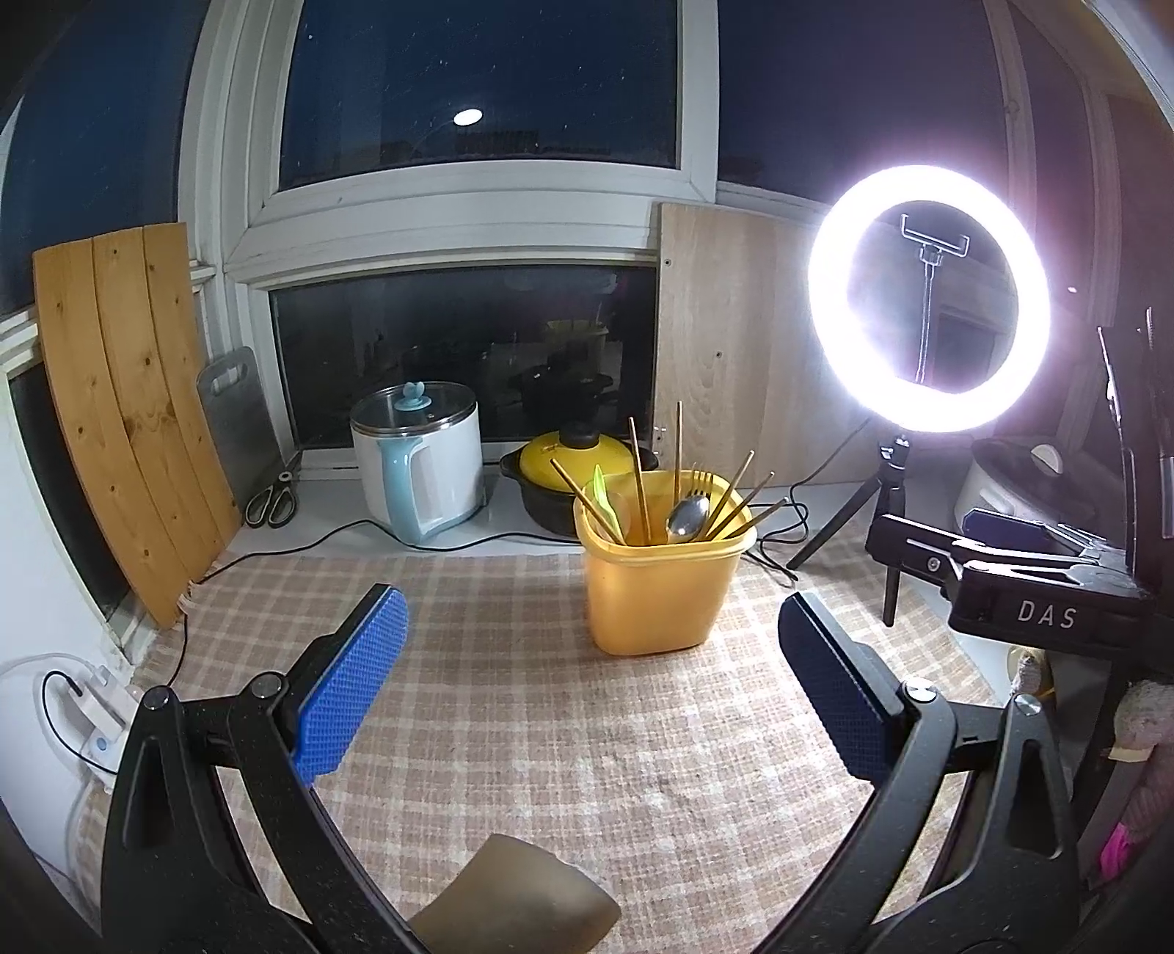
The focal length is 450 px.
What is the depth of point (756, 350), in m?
0.60
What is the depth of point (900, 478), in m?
0.40
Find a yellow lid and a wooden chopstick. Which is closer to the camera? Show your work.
Yellow lid: pixel (577, 445), depth ≈ 54.9 cm
Wooden chopstick: pixel (601, 525), depth ≈ 37.7 cm
Depths: 37.7 < 54.9
Answer: wooden chopstick
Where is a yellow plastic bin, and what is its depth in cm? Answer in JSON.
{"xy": [658, 597], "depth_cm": 35.1}
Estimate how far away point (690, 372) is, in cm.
60.0
